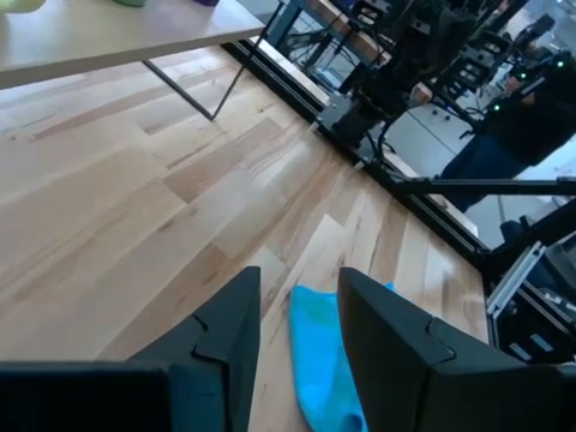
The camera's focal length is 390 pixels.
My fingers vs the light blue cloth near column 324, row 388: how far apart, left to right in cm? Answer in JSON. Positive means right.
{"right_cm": 3.8}
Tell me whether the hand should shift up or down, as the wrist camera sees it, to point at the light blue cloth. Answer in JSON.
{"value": "down"}
